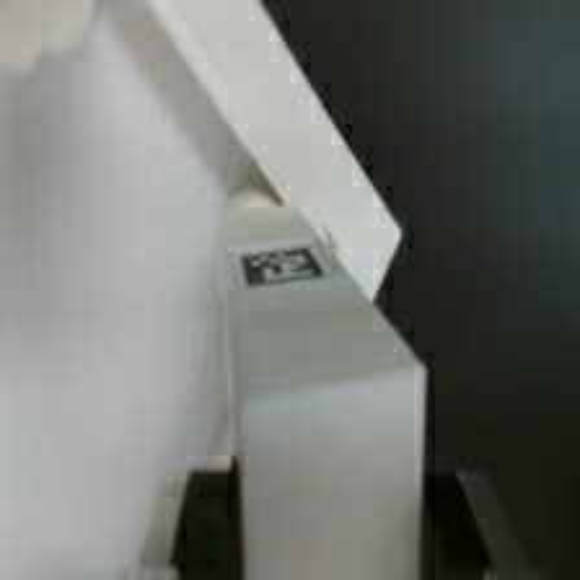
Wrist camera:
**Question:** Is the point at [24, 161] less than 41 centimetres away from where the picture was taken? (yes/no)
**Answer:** Yes

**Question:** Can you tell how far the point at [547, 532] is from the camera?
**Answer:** 25.7 centimetres

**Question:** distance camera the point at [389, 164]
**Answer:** 20.4 centimetres

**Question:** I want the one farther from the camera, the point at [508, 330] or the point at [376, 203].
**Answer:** The point at [508, 330]

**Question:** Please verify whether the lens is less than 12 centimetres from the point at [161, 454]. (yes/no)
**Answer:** No

